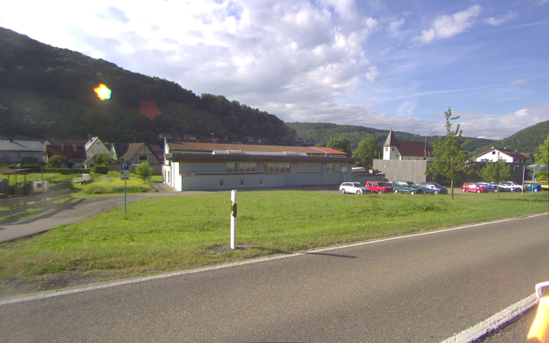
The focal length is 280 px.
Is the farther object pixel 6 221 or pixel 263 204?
pixel 263 204

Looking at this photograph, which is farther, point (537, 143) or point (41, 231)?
point (537, 143)

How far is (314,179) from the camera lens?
4924cm

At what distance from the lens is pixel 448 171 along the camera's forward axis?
23.3 metres

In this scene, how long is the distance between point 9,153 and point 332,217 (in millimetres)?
92224

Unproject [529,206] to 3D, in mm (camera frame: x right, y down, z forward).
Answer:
(12212, 1530, 13588)

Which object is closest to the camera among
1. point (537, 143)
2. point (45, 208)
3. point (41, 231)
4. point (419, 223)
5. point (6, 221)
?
point (419, 223)

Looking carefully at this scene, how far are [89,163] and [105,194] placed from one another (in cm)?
6236

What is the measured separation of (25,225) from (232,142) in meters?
59.4

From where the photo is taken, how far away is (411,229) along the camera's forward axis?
7.53 metres

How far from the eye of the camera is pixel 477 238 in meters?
6.57

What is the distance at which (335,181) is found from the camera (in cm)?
5036

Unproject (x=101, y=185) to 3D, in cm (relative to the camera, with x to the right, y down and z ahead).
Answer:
(-2130, 139, 3425)

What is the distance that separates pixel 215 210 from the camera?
14.6 m

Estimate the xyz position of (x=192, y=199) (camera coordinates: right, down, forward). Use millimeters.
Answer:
(-6245, 1892, 20977)

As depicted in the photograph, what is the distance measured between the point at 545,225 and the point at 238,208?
12187 millimetres

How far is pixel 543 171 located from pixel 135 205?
170 ft

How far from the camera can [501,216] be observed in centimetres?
1021

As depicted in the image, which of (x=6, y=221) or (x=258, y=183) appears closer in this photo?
(x=6, y=221)

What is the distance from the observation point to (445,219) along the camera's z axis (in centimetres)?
910

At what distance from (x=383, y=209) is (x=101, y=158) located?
8587 cm

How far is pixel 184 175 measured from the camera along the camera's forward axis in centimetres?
3710

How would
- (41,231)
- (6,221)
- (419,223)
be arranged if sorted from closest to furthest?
(419,223), (41,231), (6,221)
